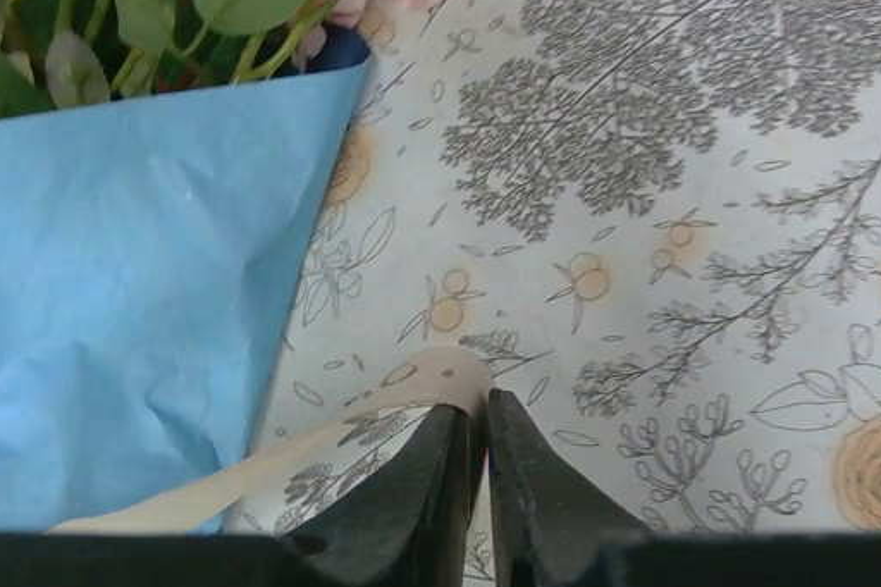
Best lateral move for the gripper to clear the crinkled blue paper @ (21,276): right.
With the cream ribbon @ (446,369) as the reference, the crinkled blue paper @ (21,276) lies to the left in the picture.
